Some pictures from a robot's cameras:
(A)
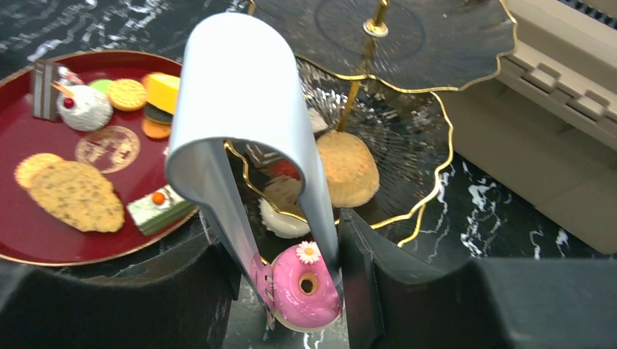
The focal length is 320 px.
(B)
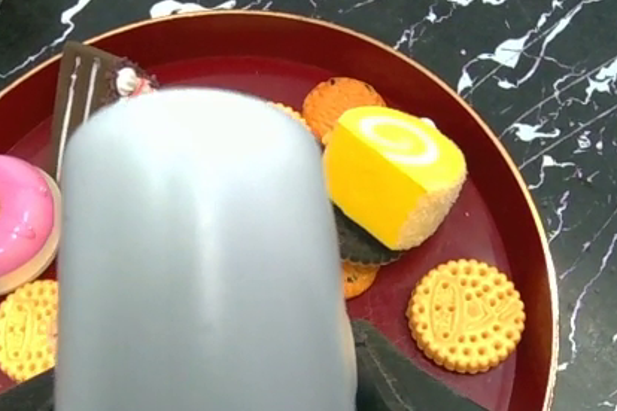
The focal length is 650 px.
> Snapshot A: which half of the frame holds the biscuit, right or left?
left
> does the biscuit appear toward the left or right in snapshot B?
right
